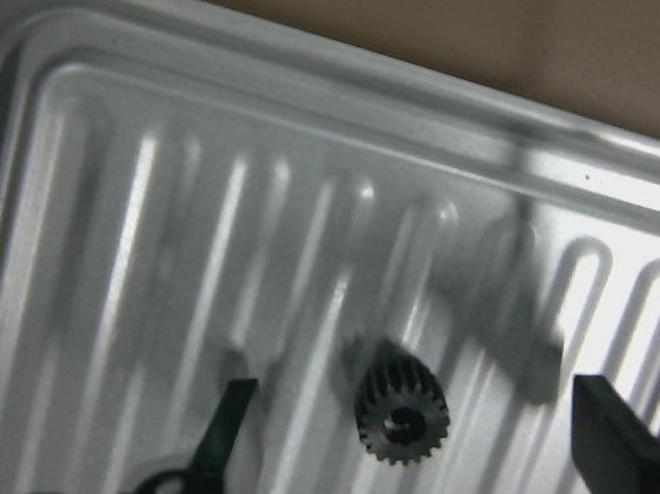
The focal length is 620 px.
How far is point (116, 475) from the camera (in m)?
0.149
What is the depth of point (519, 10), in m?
0.138
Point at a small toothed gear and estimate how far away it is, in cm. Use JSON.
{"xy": [401, 410], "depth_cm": 14.1}
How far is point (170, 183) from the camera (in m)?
0.137
